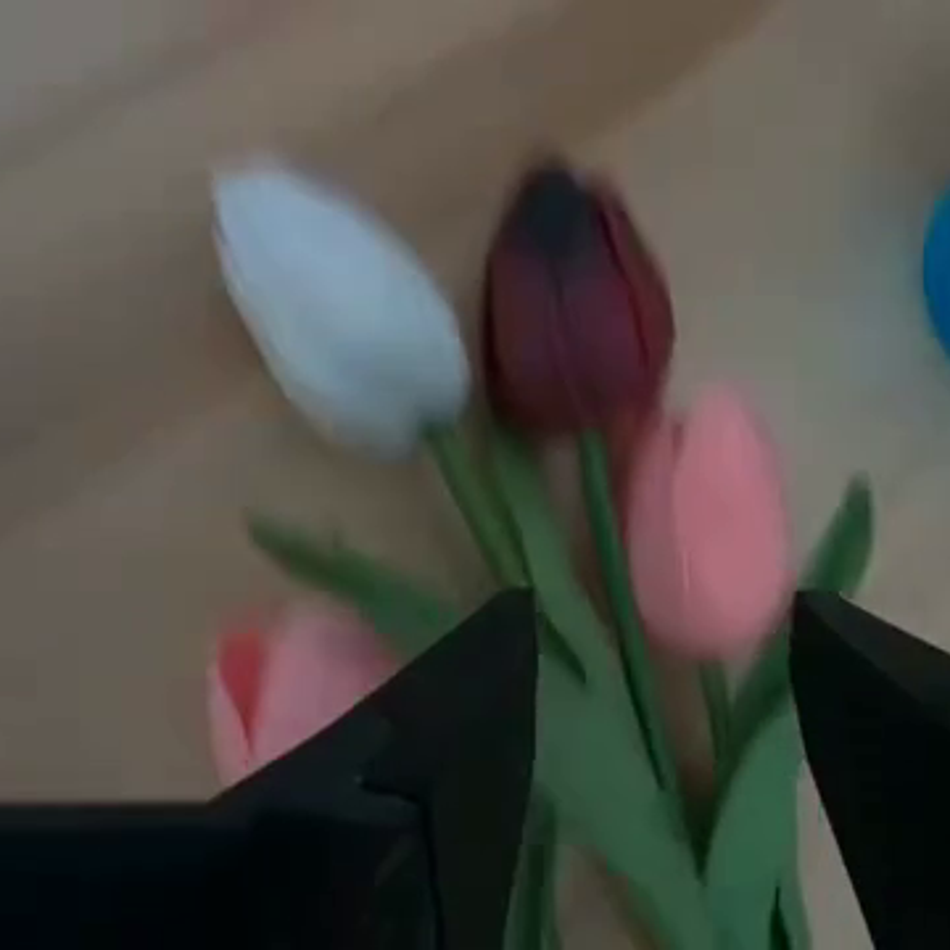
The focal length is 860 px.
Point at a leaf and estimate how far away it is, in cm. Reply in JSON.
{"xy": [407, 610], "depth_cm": 14.3}
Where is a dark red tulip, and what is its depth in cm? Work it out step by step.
Location: (576, 288)
Edges: (579, 180), (579, 428)
Size in the image = 428 − 180 = 248 px
Physical size ≈ 4.3 cm
Distance from the camera = focal length × physical size ÷ size in the image = 860 × 4.3 ÷ 248 = 14.9 cm
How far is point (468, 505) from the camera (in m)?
0.150
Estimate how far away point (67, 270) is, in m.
0.133
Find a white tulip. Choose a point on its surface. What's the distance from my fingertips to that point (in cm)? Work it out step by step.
Where the fingertips would meet: pixel (671, 632), depth ≈ 11.0 cm
White tulip: pixel (336, 294), depth ≈ 12.7 cm
Ahead = object depth − fingertip depth = 12.7 − 11.0 = 1.7 cm
Right of the fingertips ≈ -4.8 cm
Down from the fingertips ≈ -4.7 cm
Distance = √(ahead² + right² + down²) = √(1.7² + (-4.8)² + (-4.7)²) = 6.9 cm
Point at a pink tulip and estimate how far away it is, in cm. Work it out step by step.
Location: (705, 497)
Edges: (690, 411), (725, 656)
Size in the image = √((725 − 690)² + (656 − 411)²) = 247 px
Physical size ≈ 4.5 cm
Distance from the camera = focal length × physical size ÷ size in the image = 860 × 4.5 ÷ 247 = 15.7 cm
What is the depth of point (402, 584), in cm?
14.5
